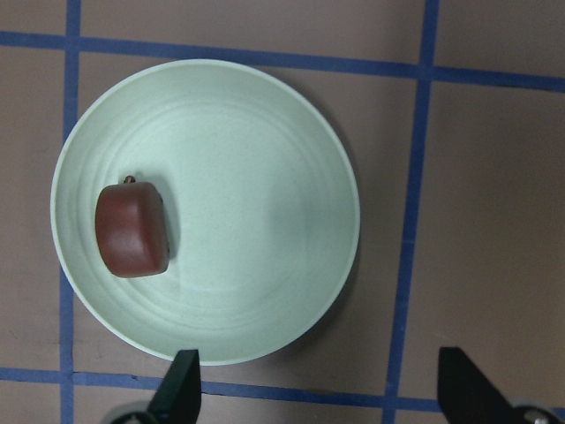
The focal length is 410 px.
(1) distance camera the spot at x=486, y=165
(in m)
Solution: 0.284 m
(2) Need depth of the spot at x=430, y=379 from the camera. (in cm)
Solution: 30.1 cm
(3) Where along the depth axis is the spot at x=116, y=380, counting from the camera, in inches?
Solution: 11.9 in
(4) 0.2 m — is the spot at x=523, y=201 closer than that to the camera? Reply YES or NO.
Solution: NO
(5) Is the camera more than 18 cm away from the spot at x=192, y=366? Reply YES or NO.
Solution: NO
